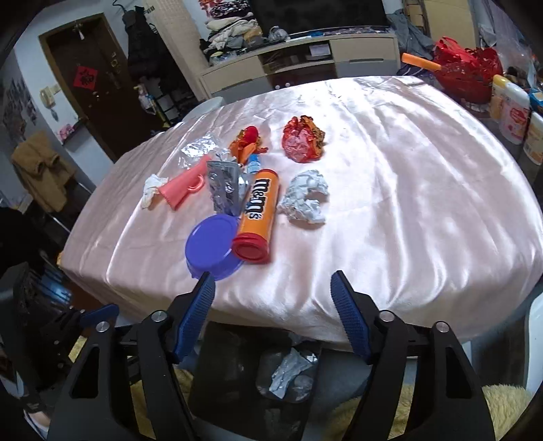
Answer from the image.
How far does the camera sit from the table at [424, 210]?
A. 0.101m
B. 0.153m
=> B
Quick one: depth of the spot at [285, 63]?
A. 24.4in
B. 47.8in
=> B
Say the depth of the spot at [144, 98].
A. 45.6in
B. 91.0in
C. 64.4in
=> C
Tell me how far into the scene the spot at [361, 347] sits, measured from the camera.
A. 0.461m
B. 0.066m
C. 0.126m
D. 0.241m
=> B
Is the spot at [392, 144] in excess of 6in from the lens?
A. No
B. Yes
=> B
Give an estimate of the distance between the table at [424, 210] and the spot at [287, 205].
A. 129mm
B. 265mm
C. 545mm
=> A
